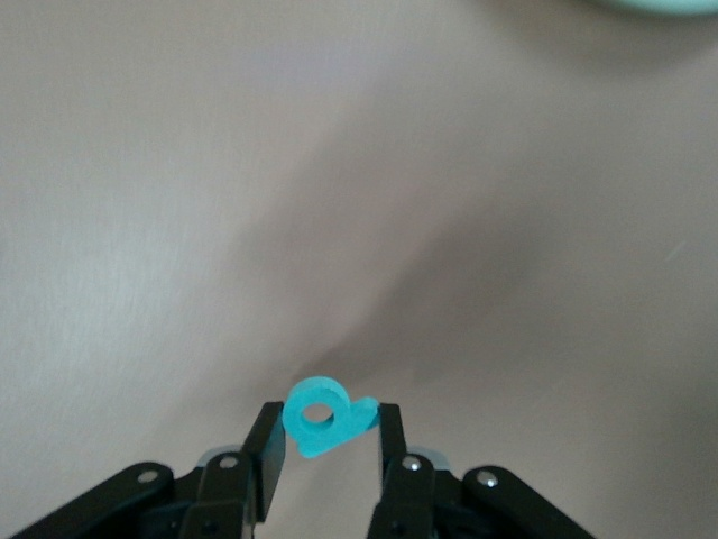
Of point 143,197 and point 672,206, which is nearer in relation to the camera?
point 143,197

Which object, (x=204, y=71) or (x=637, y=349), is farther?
(x=637, y=349)

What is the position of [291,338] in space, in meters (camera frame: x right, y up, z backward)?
(-0.031, -0.030, -0.192)

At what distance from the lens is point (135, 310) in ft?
0.596

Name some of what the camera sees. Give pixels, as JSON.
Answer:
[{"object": "green plate", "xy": [662, 5]}]

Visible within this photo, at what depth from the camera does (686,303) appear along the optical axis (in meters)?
0.218

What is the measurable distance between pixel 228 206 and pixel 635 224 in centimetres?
19.2

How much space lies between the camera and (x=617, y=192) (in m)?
0.208

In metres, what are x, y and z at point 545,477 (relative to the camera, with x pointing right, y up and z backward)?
(0.092, -0.103, -0.216)

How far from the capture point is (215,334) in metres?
0.187

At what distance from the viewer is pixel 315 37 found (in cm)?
18.3

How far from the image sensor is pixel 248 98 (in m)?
0.181

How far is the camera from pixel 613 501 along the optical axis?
0.222 metres

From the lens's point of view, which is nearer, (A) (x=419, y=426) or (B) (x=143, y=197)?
(B) (x=143, y=197)

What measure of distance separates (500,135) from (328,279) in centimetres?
10.2

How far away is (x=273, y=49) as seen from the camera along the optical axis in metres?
0.181

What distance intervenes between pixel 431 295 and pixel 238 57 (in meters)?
0.131

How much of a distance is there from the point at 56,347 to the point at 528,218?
0.701 ft
